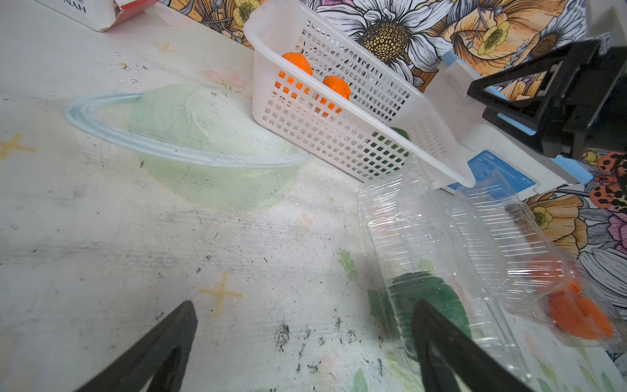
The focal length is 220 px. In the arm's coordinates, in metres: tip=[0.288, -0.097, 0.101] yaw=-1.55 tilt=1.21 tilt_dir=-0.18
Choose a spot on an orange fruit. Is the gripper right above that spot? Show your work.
Orange fruit: at (343, 86)
Spot straight below the gripper: (244, 343)
Error right in the image ≈ 0.092 m
Error up in the image ≈ 0.343 m
Image right, in the arm's axes = (cos(yaw), sin(yaw)) = (cos(-1.55), sin(-1.55)) = (0.021, -1.000)
Image up, in the arm's axes = (-sin(yaw), cos(yaw)) = (1.000, 0.021)
Move = error right · image right + error up · image up = 0.092 · (0.021, -1.000) + 0.343 · (1.000, 0.021) = (0.345, -0.085) m
Goal = tip + move = (0.288, -0.097) + (0.345, -0.085) = (0.633, -0.182) m
Length of the move = √(0.345² + (-0.085)²) = 0.355 m
Lined up (within 0.02 m)? 0.355 ≥ 0.02, so no
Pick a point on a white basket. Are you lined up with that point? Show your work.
White basket: at (351, 138)
Spot straight below the gripper: (244, 343)
Error right in the image ≈ 0.083 m
Error up in the image ≈ 0.202 m
Image right, in the arm's axes = (cos(yaw), sin(yaw)) = (cos(-1.55), sin(-1.55)) = (0.021, -1.000)
Image up, in the arm's axes = (-sin(yaw), cos(yaw)) = (1.000, 0.021)
Move = error right · image right + error up · image up = 0.083 · (0.021, -1.000) + 0.202 · (1.000, 0.021) = (0.204, -0.079) m
Goal = tip + move = (0.288, -0.097) + (0.204, -0.079) = (0.492, -0.176) m
Length of the move = √(0.204² + (-0.079)²) = 0.219 m
Lined up (within 0.02 m)? 0.219 ≥ 0.02, so no
